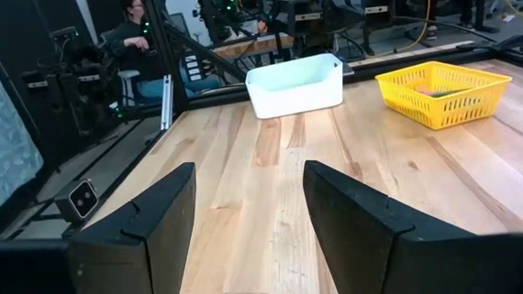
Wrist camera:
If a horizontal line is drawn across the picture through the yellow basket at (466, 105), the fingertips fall below it.
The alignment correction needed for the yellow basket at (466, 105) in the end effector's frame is 0.32 m right and 0.06 m down.
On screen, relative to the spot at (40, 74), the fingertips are lower.
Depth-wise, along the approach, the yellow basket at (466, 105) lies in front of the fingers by 0.30 m.
